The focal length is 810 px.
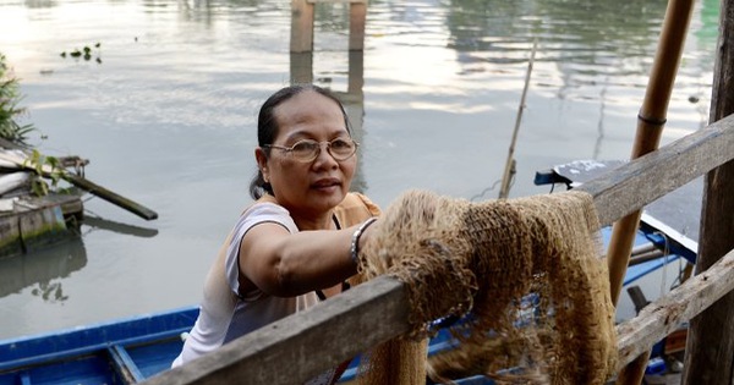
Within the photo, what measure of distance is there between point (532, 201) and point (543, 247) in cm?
8

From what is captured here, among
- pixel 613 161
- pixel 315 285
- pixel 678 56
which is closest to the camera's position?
pixel 315 285

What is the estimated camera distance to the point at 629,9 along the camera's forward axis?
76.1 ft

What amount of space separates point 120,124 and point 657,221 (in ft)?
30.1

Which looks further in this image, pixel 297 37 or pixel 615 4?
pixel 615 4

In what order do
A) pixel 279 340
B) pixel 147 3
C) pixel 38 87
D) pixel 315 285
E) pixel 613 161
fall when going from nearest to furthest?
pixel 279 340, pixel 315 285, pixel 613 161, pixel 38 87, pixel 147 3

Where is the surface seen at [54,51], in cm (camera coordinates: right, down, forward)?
(-633, -285, 1650)

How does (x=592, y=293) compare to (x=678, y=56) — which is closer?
(x=592, y=293)

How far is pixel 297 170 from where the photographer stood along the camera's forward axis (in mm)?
1580

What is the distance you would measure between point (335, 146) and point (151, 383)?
2.49ft

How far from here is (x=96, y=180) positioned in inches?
410

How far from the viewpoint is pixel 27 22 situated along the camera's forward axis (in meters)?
19.0

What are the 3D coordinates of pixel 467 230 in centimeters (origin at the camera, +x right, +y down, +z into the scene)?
(15, 6, 119)

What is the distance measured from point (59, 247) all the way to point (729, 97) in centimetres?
758

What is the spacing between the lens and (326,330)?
1.05 m

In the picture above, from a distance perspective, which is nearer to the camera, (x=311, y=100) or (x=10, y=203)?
(x=311, y=100)

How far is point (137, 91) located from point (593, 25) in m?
12.4

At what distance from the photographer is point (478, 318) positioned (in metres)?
1.24

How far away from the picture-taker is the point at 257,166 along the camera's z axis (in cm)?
179

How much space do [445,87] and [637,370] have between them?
12187mm

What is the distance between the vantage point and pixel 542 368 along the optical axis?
4.62ft

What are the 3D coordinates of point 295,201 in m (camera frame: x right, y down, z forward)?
(-0.14, 0.02, 1.59)

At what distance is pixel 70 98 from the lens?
13.5 m
